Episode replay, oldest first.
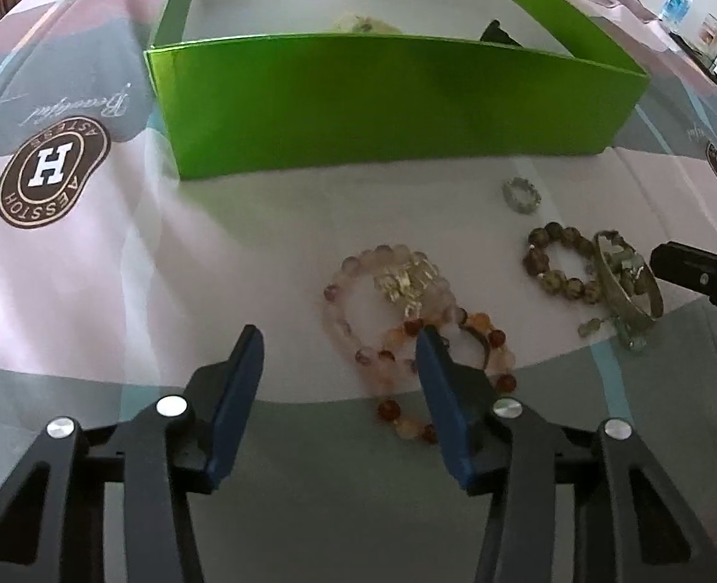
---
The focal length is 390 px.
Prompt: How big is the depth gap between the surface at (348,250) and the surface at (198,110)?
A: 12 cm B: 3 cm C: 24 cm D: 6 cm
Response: B: 3 cm

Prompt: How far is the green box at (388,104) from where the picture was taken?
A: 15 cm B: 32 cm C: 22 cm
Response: A: 15 cm

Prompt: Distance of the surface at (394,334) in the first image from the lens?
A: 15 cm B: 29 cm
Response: A: 15 cm

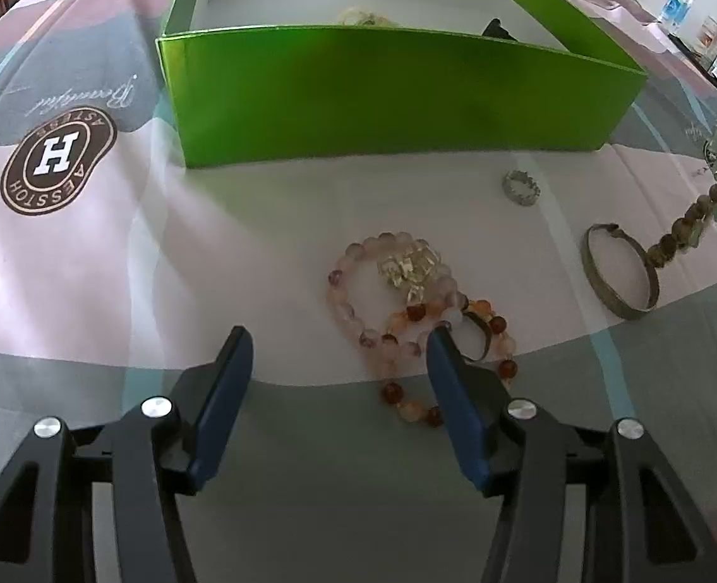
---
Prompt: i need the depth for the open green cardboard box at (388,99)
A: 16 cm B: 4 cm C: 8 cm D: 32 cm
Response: A: 16 cm

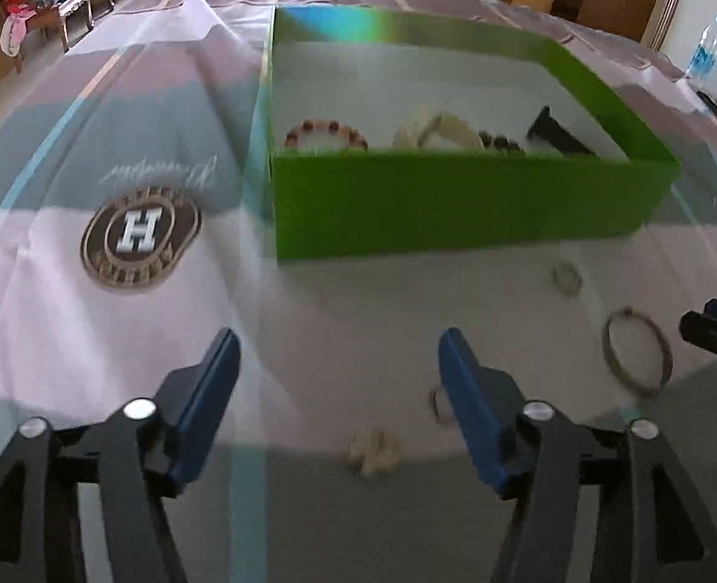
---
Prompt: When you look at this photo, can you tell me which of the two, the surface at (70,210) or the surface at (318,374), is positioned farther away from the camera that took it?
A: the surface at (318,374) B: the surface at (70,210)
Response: B: the surface at (70,210)

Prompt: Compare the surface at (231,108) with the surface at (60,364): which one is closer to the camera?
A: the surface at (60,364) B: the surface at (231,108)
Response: A: the surface at (60,364)

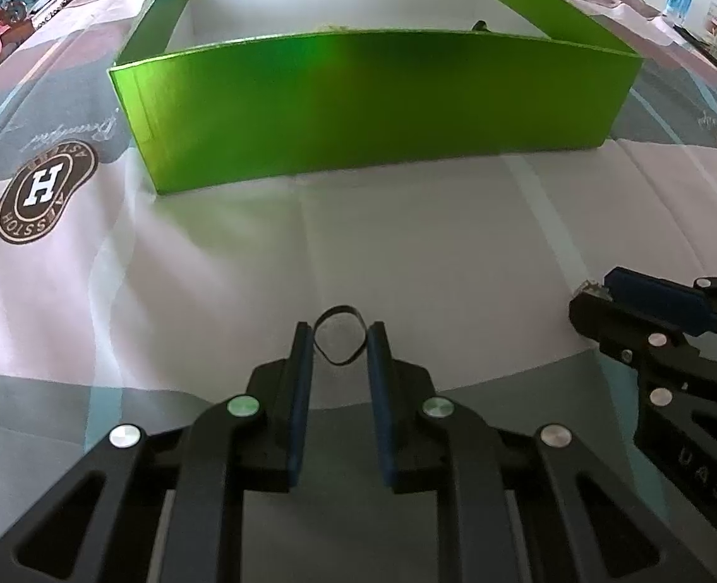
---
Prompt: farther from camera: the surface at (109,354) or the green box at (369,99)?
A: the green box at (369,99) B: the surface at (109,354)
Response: A: the green box at (369,99)

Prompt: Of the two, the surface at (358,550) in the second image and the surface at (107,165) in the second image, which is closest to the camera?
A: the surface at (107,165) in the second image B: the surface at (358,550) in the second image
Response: B: the surface at (358,550) in the second image

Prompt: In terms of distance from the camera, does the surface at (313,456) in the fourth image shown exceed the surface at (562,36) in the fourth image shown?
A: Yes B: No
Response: B: No

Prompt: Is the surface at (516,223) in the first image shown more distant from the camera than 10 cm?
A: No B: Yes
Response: B: Yes

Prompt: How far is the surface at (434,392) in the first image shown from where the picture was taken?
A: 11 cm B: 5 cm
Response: A: 11 cm

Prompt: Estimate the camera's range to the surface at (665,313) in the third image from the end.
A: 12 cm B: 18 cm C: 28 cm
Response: B: 18 cm

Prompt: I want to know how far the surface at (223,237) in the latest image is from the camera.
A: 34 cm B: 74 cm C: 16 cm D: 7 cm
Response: C: 16 cm

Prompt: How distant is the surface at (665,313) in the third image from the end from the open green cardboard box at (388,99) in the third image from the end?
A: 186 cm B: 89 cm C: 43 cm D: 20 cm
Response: D: 20 cm

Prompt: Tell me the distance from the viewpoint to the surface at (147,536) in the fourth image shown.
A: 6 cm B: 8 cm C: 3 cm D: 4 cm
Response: A: 6 cm

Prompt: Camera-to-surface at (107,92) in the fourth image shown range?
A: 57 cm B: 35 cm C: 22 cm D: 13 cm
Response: C: 22 cm

